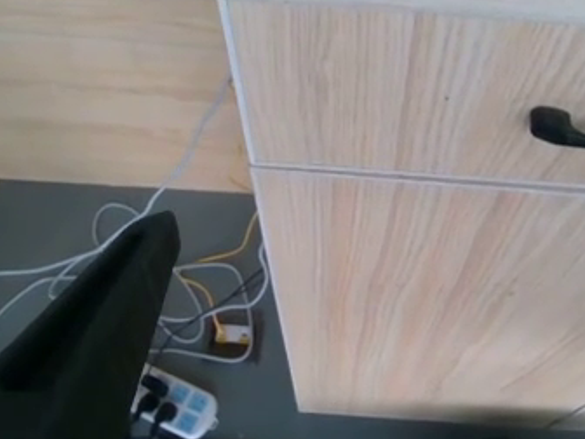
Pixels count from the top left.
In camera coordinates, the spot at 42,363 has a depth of 0.091 metres.
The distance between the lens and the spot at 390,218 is 0.379 metres.
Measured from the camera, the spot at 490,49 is 0.252 metres away.
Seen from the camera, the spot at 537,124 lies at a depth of 0.277 metres.
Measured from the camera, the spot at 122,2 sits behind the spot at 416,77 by 0.503 metres.
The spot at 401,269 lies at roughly 0.440 metres from the camera.
